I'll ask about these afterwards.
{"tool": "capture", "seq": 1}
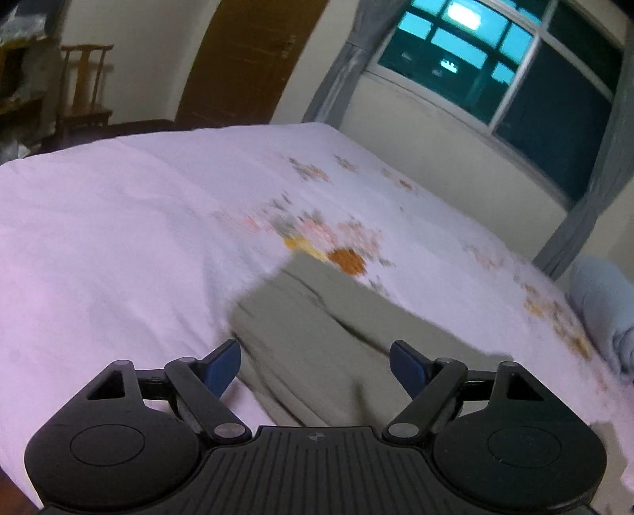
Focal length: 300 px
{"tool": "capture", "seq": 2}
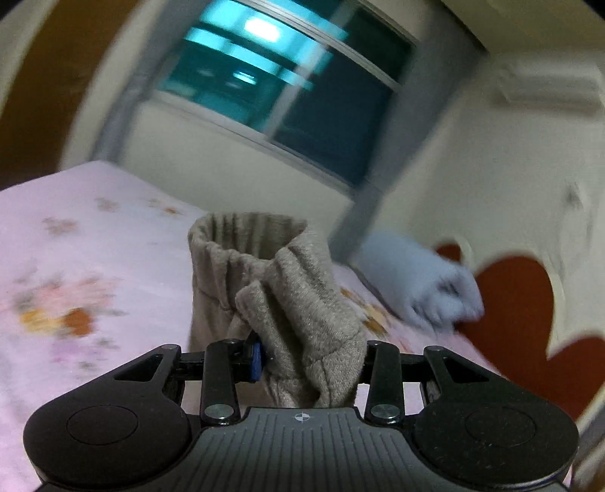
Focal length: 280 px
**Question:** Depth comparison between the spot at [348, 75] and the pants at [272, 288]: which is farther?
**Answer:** I'd go with the spot at [348, 75].

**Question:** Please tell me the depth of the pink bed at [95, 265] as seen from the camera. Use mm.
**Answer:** Estimated at 424 millimetres.

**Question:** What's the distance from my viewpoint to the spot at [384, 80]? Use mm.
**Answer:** 1695 millimetres or so.

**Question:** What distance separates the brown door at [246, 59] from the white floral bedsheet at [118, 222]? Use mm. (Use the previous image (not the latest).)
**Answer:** ~1911 millimetres

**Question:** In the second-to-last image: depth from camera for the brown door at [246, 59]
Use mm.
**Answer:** 1539 millimetres.

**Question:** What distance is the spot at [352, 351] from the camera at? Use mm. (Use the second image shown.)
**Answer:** Roughly 109 millimetres.

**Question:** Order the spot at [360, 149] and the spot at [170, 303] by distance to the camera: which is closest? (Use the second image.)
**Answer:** The closer one is the spot at [170, 303].

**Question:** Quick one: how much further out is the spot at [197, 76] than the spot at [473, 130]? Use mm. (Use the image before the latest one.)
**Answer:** It's 253 millimetres deeper.

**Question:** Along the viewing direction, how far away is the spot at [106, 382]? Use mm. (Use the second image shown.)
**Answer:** It's about 63 millimetres away.

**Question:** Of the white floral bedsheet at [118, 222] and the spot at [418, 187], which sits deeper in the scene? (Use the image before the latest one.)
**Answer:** The more distant is the spot at [418, 187].

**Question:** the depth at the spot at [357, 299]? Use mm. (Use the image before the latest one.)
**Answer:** 271 millimetres or so.

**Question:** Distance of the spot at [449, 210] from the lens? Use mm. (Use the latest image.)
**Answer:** About 1725 millimetres.

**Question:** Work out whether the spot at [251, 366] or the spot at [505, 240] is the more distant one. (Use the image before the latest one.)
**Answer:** The more distant is the spot at [505, 240].

